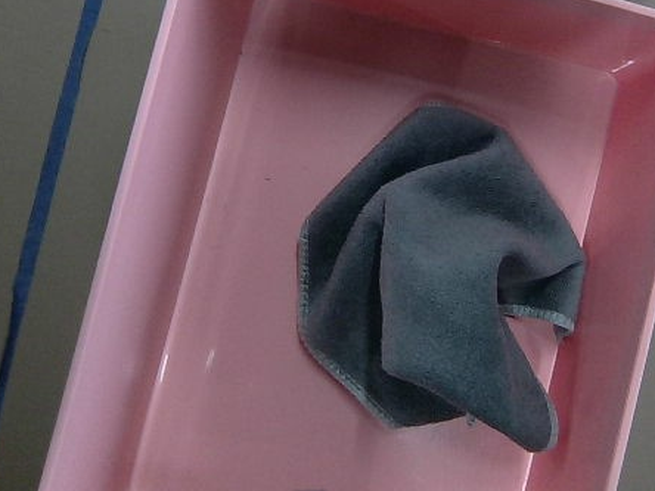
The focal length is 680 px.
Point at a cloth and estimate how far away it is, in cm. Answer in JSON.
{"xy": [440, 238], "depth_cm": 35.4}
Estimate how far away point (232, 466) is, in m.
0.391
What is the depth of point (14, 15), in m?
0.397
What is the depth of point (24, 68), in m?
0.396
